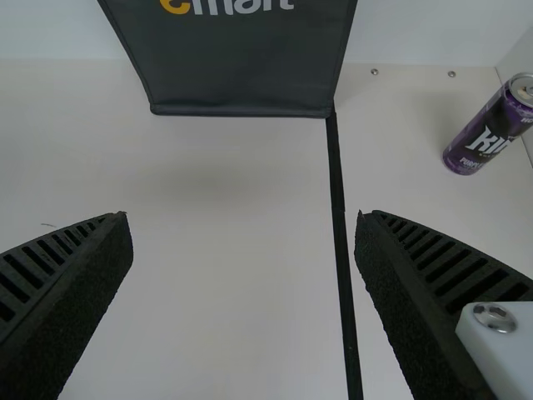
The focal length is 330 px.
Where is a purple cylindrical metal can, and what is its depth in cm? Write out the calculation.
Location: (504, 118)
Edge pixels: (480, 110), (511, 142)
Size in pixels = sqrt((511 - 480)**2 + (142 - 110)**2) = 45 px
Physical size ~ 5.5 cm
Depth = focal length * physical size / size in pixels = 330 * 5.5 / 45 = 40.3 cm
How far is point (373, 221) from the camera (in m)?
0.10
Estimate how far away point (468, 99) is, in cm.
56.6
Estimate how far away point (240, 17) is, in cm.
38.8
